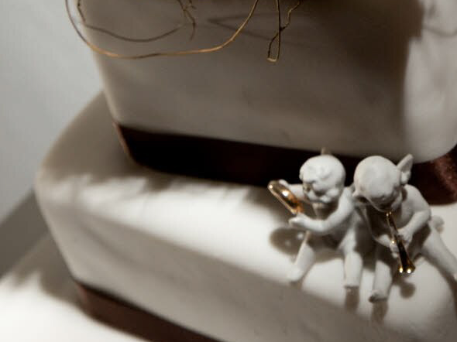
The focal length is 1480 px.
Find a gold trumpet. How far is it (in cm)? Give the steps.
Position in the image: (400, 246)
Endpoints: (387, 212), (408, 275)
Span in pixels = sqrt((408 - 387)^2 + (275 - 212)^2) = 66 px
Actual span ≈ 2.6 cm
Depth = focal length * actual span / span in pixels = 1480 * 2.6 / 66 = 58.3 cm
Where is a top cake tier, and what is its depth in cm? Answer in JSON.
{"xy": [351, 38], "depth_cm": 58.5}
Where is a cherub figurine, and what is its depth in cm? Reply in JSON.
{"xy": [404, 218], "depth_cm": 59.3}
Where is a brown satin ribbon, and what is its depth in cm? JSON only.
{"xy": [428, 172], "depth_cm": 61.5}
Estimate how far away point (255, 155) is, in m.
0.653
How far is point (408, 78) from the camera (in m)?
0.591
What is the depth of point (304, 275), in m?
0.620
